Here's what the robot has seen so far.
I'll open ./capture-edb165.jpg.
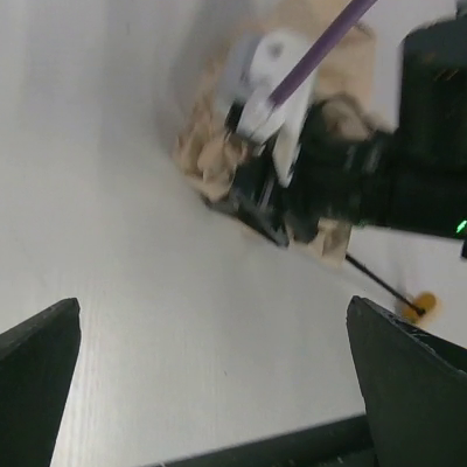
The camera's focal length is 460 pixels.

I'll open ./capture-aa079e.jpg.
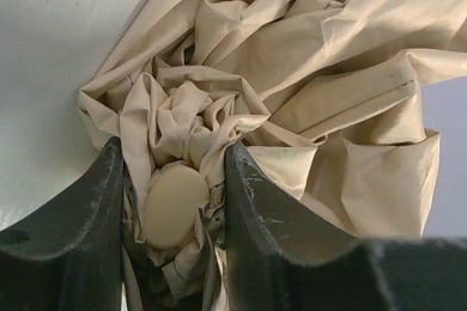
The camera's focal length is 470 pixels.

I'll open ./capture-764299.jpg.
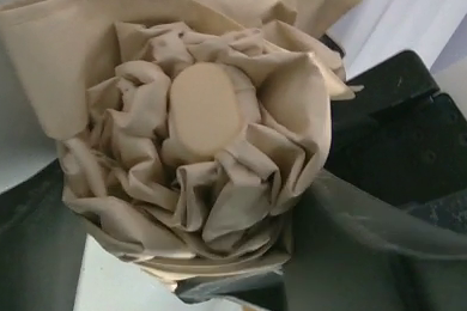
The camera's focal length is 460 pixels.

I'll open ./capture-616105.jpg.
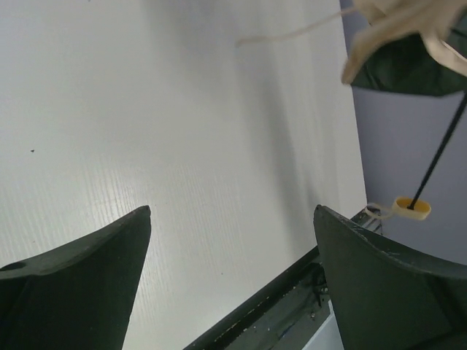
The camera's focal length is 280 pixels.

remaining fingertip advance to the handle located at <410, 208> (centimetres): 17.2
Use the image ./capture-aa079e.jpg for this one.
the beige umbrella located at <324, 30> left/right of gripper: right
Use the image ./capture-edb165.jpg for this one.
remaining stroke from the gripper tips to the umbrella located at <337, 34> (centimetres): 10.6
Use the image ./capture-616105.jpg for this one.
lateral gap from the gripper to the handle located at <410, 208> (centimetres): right by 29.8
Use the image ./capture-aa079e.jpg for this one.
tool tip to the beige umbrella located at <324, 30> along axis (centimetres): 3.6
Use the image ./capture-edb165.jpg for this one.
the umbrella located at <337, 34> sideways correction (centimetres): right by 5.0
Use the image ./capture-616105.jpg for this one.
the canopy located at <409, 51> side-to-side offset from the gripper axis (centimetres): right by 17.2
